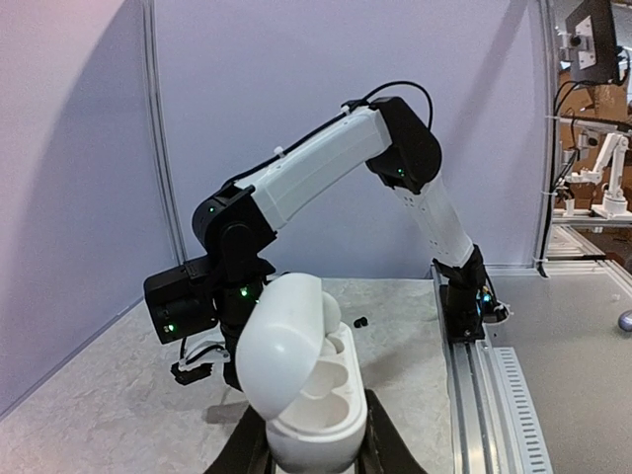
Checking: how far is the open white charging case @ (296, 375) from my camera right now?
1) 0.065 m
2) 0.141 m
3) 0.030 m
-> 1
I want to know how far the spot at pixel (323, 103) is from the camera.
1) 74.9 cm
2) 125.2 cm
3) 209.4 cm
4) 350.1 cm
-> 1
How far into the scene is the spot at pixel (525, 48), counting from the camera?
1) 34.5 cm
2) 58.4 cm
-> 2
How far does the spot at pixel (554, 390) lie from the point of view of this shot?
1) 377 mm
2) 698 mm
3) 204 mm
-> 1
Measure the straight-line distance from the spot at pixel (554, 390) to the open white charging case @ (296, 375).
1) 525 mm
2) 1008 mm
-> 1
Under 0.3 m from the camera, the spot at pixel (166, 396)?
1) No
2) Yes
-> 1
